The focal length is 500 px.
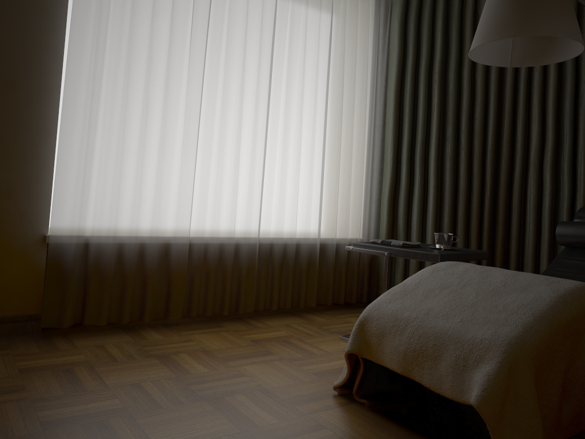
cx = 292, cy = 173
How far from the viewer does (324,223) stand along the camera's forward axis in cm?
338

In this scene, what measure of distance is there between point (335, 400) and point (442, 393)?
50 cm

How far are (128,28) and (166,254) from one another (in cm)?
121

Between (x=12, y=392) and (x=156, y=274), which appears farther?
(x=156, y=274)

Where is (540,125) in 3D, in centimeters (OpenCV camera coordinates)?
(169, -33, 343)

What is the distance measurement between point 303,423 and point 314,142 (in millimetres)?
1928

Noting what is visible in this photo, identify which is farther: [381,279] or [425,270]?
[381,279]

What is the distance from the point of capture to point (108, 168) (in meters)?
2.55

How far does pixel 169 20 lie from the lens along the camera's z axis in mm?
2743

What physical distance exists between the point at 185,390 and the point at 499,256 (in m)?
2.42

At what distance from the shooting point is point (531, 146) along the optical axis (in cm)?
346

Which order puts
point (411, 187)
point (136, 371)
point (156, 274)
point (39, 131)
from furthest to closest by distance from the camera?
1. point (411, 187)
2. point (156, 274)
3. point (39, 131)
4. point (136, 371)

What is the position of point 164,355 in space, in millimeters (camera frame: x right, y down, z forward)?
(-565, 804, 2234)

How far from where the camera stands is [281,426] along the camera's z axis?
1617 millimetres

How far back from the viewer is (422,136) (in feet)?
11.5

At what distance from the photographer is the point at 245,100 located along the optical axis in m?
3.02

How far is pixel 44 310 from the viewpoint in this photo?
7.84ft

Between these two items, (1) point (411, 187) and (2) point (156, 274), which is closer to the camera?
(2) point (156, 274)

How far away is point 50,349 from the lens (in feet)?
7.29

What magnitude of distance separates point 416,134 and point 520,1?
160 cm

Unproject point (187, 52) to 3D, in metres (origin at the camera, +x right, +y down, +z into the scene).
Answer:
(-0.59, -0.68, 2.82)

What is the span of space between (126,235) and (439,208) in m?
2.09

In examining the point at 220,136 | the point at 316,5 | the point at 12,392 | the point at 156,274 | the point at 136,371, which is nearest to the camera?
the point at 12,392
